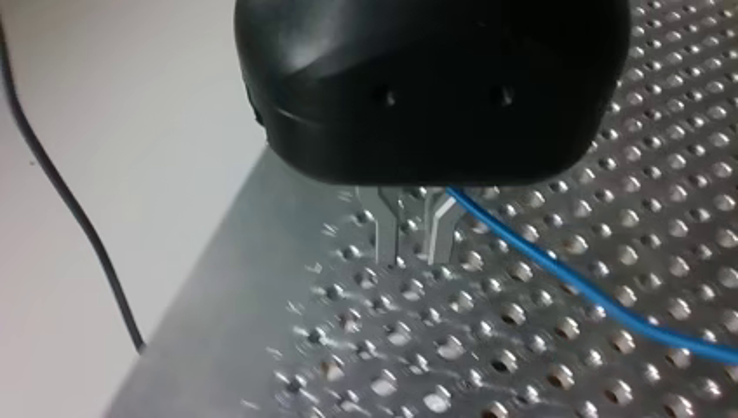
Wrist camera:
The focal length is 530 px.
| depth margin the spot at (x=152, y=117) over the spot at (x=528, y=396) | 9.4cm. |
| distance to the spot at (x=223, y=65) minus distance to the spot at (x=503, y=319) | 9.4cm. |
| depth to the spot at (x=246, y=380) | 19.4cm. |
